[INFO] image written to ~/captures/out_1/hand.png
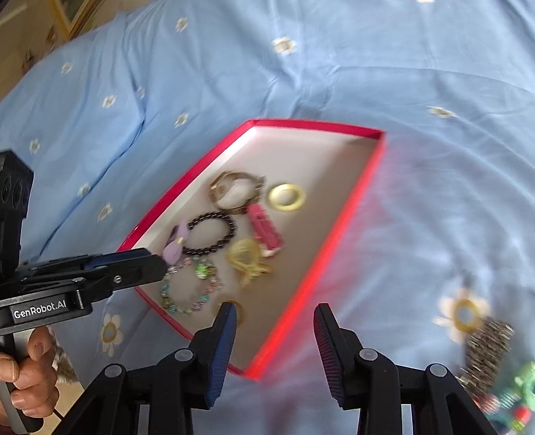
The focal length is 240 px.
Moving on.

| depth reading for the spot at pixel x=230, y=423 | 116mm |
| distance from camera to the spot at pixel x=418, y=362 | 110mm |
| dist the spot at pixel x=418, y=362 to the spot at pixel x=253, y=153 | 314mm |
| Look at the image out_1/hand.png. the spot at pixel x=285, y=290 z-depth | 182mm |
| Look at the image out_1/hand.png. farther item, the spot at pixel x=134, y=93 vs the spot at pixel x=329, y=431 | The spot at pixel x=134, y=93 |
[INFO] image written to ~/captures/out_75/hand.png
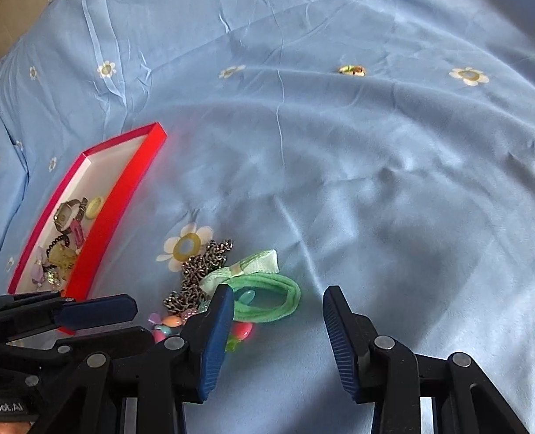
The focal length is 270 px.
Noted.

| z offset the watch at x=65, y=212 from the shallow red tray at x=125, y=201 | 51mm |
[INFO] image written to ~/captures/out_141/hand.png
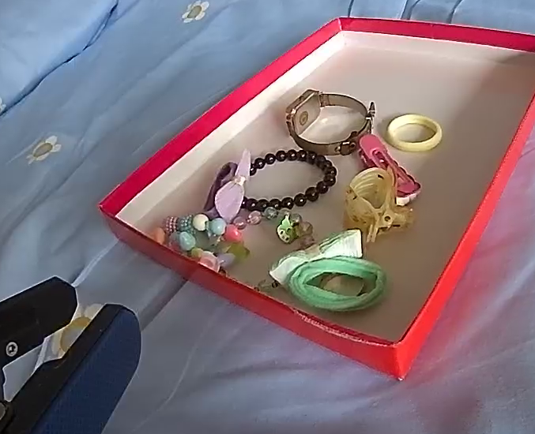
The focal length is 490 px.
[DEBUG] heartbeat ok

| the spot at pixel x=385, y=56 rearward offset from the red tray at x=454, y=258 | 208mm |
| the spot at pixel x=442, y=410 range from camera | 166mm |
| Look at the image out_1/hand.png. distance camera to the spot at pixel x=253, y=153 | 341mm |
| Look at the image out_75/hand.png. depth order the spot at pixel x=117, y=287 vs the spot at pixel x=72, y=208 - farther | The spot at pixel x=72, y=208 |
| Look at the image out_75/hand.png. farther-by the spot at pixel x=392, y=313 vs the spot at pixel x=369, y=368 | 44mm |
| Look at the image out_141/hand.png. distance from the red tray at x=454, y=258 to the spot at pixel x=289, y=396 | 91mm |
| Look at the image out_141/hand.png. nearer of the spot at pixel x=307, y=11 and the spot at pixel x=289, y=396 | The spot at pixel x=289, y=396 |
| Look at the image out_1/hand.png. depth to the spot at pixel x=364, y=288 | 161mm |
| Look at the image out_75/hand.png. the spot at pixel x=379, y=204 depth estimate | 157mm |
